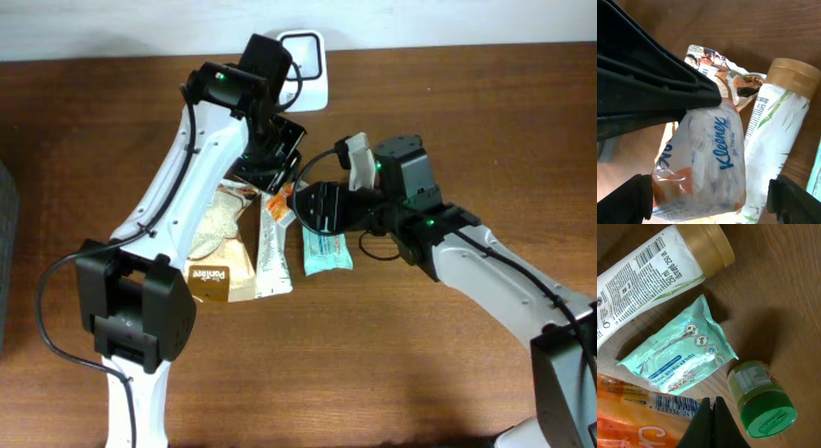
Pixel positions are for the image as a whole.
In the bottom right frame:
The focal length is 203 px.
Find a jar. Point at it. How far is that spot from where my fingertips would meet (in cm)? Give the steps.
Where the fingertips would meet: at (712, 408), depth ≈ 9.5 cm
Jar: at (761, 402), depth ≈ 23.5 cm
Ahead = object depth − fingertip depth = 23.5 − 9.5 = 14.0 cm
Right of the fingertips ≈ 5.5 cm
Down from the fingertips ≈ 4.3 cm
Straight-line distance = √(ahead² + right² + down²) = √(14.0² + 5.5² + 4.3²) = 15.6 cm
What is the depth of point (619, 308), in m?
0.150
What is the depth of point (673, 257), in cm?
14.0
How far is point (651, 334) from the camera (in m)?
0.228
